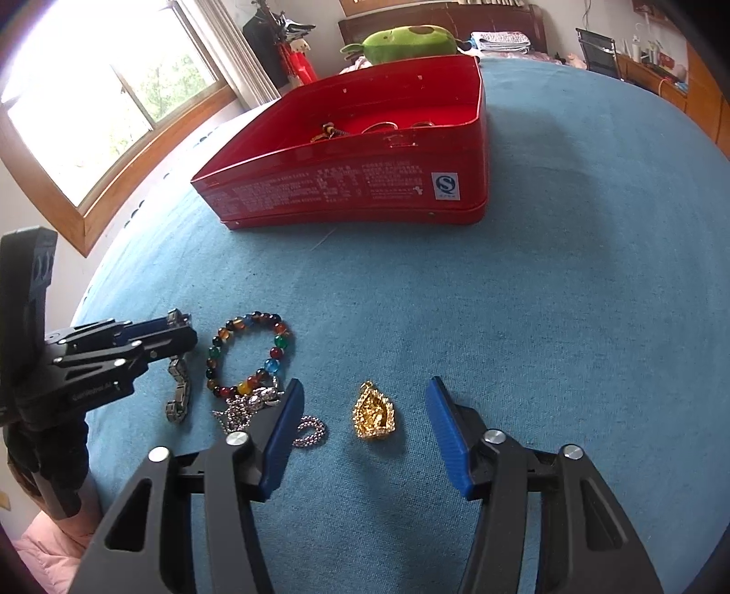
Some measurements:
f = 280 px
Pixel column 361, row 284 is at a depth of 0.165 metres.
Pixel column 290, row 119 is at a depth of 0.305 metres.
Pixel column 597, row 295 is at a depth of 0.113 metres.
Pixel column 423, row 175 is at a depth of 0.142 metres.
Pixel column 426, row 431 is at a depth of 0.116 metres.
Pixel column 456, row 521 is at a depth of 0.091 metres.
